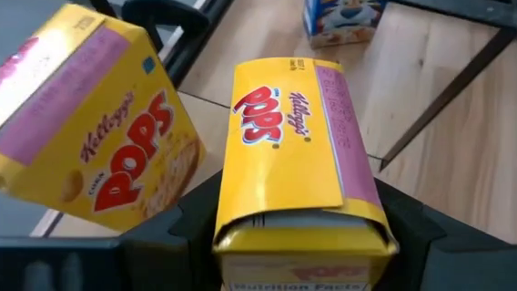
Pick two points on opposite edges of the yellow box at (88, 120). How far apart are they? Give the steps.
True span ≈ 7.4 cm
Edge pixels: (58, 209), (123, 22)
Apparent span = √((123 - 58)² + (209 - 22)²) = 198 px
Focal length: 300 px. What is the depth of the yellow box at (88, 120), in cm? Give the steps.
Depth = focal length · true span / apparent span = 300 · 7.4 / 198 = 11.2 cm
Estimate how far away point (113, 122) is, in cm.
11.5
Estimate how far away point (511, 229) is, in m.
0.236
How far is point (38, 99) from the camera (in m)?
0.095
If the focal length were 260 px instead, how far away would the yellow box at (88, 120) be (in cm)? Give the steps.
Depth = focal length · true span / apparent span = 260 · 7.4 / 198 = 9.7 cm
